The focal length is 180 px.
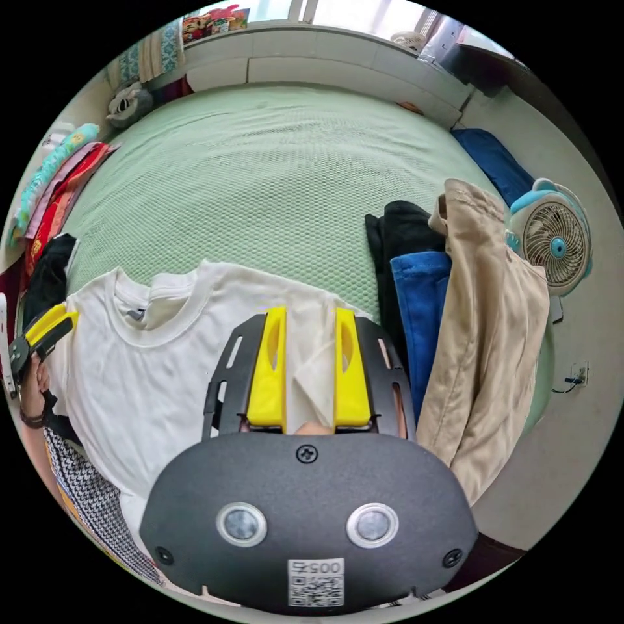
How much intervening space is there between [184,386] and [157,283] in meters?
0.138

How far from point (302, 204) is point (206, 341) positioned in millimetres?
238

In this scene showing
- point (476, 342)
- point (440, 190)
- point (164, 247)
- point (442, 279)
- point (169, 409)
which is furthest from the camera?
point (440, 190)

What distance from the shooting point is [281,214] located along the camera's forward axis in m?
0.241

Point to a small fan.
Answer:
(552, 240)

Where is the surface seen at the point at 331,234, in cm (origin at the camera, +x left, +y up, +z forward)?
(-2.4, 11.8, 24.2)

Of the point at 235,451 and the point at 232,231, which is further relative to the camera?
the point at 232,231

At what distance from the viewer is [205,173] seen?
0.245 metres

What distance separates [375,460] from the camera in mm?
42

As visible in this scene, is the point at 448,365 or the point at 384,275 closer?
the point at 448,365

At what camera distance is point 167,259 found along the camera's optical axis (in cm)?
20.5

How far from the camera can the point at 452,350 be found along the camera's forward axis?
0.103 m

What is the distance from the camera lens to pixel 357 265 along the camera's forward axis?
0.768 feet

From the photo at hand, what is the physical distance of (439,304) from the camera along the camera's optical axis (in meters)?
0.127

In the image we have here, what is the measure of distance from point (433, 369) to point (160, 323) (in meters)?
0.301

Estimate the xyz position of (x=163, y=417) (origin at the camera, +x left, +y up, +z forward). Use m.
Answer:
(0.201, -0.133, 0.169)

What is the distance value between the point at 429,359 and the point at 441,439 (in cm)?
6.5

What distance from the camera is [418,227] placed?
6.08 inches
